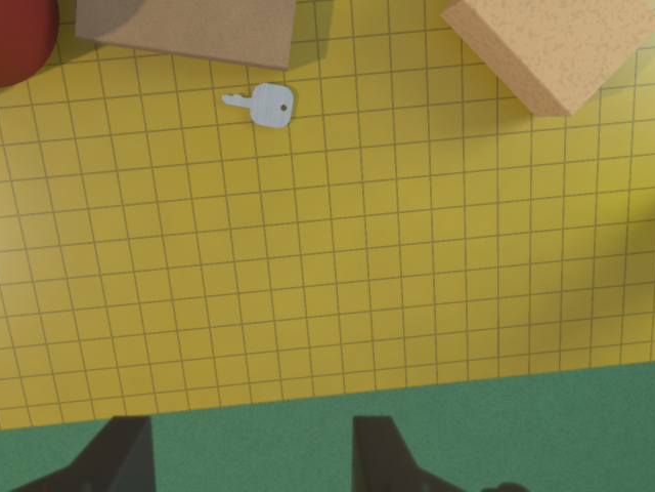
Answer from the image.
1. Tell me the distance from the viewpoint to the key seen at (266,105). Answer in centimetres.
Its depth is about 33.7 cm.
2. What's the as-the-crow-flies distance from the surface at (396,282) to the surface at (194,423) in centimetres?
~115.7 cm
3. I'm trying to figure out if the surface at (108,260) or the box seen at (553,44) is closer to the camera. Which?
The box seen at (553,44) is closest.
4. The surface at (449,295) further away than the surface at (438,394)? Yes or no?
no
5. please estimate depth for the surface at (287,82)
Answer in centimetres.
It's 33.8 cm away.
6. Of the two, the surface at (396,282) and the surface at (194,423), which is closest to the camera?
Should be the surface at (396,282).
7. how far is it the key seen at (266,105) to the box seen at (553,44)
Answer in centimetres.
My estimate is 17.0 cm.
